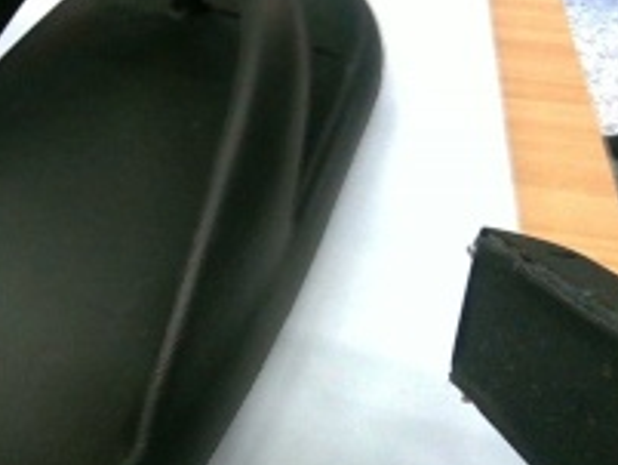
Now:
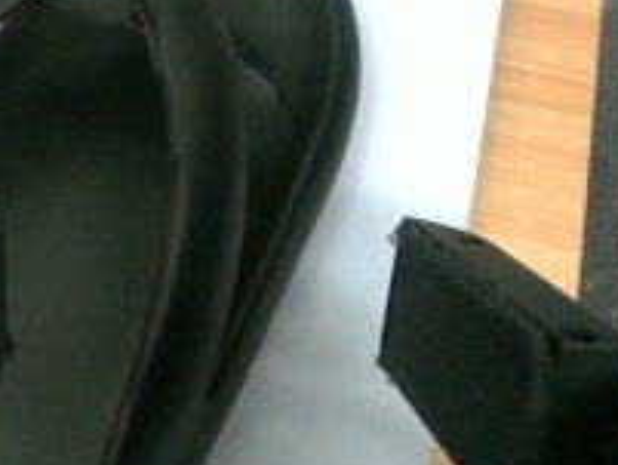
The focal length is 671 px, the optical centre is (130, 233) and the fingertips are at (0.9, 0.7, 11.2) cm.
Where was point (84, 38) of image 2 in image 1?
[130, 20]
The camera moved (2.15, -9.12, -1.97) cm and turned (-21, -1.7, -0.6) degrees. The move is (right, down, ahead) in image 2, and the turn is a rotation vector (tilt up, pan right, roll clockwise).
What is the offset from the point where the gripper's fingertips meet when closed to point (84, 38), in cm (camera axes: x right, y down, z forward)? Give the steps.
Match in image 1: (130, 20)
Lens distortion: small
Without the rotation = (130, 20) rotated by (21, 1.7, 0.6) degrees = (157, -303)
Shift in y = -303 - 38 = -341 px
Pixels from centre = -303 - 233 = -536 px
Depth = (focal length · move down - pixels from centre · move ahead) / shift = (671 · (-9.12) - (-536) · (-1.97)) / (-341) = (-6119.52 - 1055.92) / (-341) = -7175.44 / (-341) = 21.0 cm
Right of the camera = (x - centre x) · depth / focal length = (84 - 130) · 21.0 / 671 = -1.4 cm
Down from the camera = (y - centre y) · depth / focal length = (38 - 233) · 21.0 / 671 = -6.1 cm
Offset = (right, down, depth) - fingertips = (-1.4, -6.1, 21.0) - (0.9, 0.7, 11.2) = (-2.3, -6.8, 9.8) cm
Would the fingertips close on that exact spot? no
